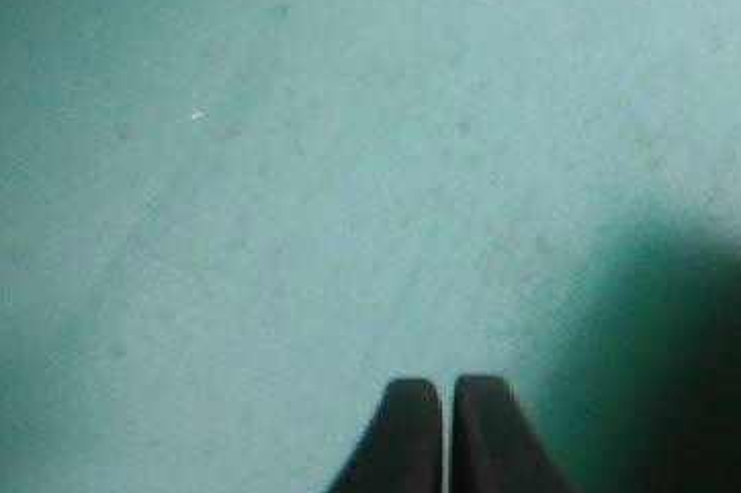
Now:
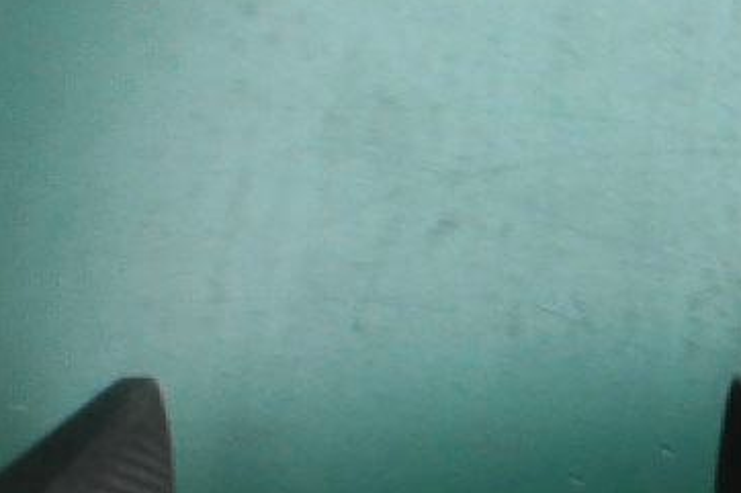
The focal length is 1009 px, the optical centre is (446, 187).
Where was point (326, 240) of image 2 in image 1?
[460, 357]
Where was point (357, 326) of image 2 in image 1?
hidden
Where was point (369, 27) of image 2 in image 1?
[552, 186]
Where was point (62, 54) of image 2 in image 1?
[313, 118]
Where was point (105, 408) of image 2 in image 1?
on the gripper
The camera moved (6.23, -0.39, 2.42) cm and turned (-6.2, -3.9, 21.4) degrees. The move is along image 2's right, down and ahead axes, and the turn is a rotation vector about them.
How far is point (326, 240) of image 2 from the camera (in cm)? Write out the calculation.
Match in image 1: (460, 357)
Lens distortion: small
With the camera's turn undone = (460, 357) rotated by (6.2, 3.9, -21.4) degrees = (567, 220)
Shift in x = 567 − 326 = 241 px
Pixels from centre = 567 − 446 = 121 px
Depth = (focal length × move right − pixels from centre × move ahead) ÷ shift = (1009 × 6.23 − 121 × 2.42) ÷ 241 = (6286.07 − 292.82) ÷ 241 = 5993.25 ÷ 241 = 24.9 cm
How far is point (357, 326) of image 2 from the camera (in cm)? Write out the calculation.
Match in image 1: hidden, so can't triangulate
Depth ≈ 24.5 cm
